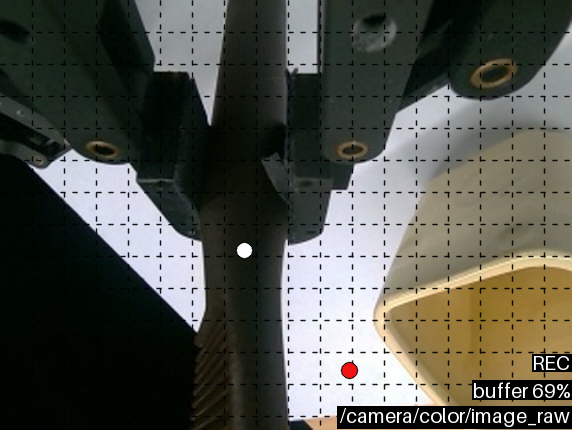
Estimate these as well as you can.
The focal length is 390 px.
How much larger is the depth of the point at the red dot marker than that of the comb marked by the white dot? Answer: 28.3 cm
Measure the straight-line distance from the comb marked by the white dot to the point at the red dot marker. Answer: 32.3 cm
